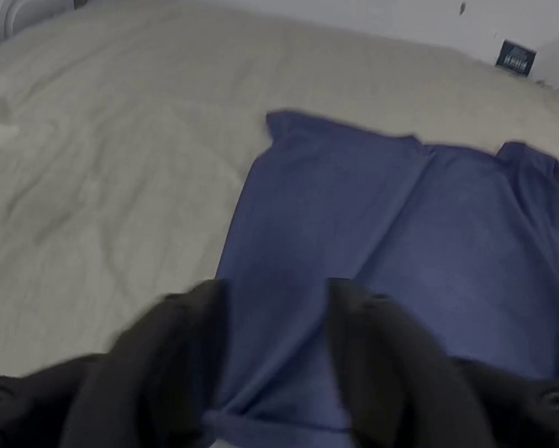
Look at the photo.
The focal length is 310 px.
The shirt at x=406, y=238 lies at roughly 14.1 in from the camera.
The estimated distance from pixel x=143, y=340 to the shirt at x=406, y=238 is 13.3 in.
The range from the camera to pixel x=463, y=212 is 15.4 in.
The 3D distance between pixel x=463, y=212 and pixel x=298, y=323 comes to 11.0 in.
